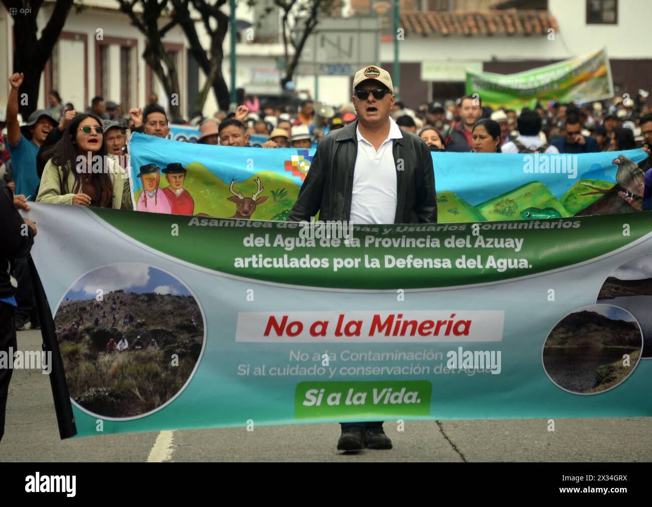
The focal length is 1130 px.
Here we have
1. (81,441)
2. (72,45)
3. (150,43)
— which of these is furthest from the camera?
(72,45)

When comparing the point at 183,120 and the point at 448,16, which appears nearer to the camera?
the point at 183,120

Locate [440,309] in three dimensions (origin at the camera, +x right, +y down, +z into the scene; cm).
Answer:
(55, 27, 544)

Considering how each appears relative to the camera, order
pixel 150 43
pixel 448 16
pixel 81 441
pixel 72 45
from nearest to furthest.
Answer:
pixel 81 441
pixel 150 43
pixel 72 45
pixel 448 16

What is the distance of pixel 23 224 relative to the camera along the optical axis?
16.4 ft

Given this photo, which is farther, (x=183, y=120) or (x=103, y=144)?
(x=183, y=120)

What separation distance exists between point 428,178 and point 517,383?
48.2 inches

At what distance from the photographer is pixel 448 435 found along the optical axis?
653cm

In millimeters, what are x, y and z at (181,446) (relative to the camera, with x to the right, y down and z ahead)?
(-795, 1061, 6246)

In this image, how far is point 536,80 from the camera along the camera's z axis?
25.9 metres

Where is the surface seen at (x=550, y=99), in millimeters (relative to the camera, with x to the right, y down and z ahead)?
(5244, -3601, 26422)

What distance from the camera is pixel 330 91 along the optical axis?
52656 millimetres

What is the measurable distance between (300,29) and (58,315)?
2889 centimetres

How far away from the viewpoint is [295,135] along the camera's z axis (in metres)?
12.4

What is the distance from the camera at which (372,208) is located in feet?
19.4

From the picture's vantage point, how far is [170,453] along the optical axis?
606 cm

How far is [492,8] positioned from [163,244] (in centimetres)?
5320

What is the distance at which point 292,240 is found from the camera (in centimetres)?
537

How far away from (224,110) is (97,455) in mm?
20539

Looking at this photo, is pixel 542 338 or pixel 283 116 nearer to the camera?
pixel 542 338

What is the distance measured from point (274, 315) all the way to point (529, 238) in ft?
4.23

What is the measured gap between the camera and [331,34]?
97.6 feet

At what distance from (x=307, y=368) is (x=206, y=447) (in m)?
1.11
